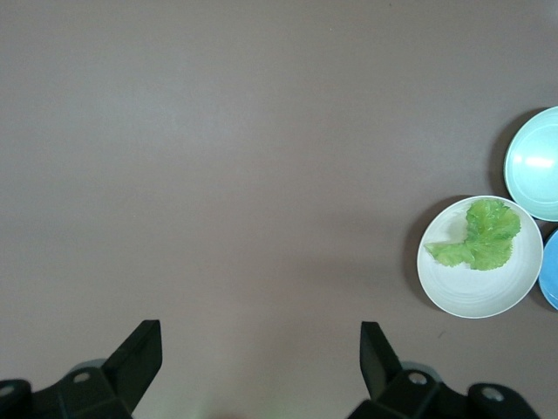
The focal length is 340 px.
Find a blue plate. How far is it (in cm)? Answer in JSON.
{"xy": [532, 157], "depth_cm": 59.0}
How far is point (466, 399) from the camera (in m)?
0.10
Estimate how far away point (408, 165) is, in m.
0.60
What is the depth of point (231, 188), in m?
0.60
